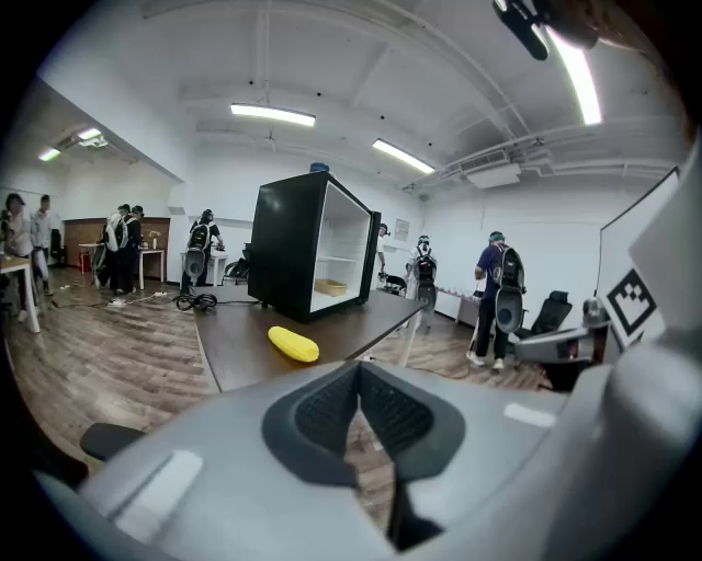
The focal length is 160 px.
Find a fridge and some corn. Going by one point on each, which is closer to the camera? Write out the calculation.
Fridge: pixel (313, 237), depth ≈ 48.8 cm
Corn: pixel (298, 347), depth ≈ 33.9 cm
Depths: 33.9 < 48.8
Closer to the camera: corn
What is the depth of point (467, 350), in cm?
212.7
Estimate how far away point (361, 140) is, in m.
2.812
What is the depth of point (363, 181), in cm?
382.1
